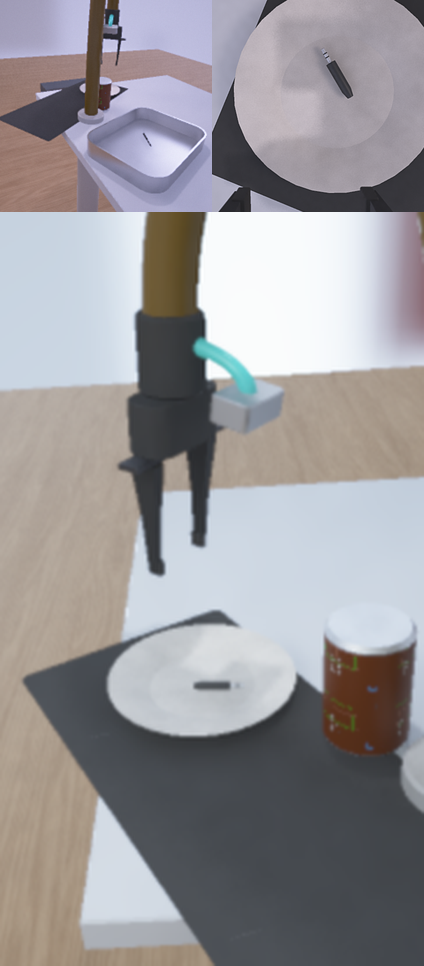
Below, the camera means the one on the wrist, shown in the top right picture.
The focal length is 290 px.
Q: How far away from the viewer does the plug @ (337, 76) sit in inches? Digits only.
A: 9.7
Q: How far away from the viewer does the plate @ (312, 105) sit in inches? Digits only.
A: 10.2
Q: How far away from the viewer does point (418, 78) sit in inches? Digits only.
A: 9.9
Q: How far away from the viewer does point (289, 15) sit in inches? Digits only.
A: 9.2
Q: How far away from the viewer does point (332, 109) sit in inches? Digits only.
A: 10.2
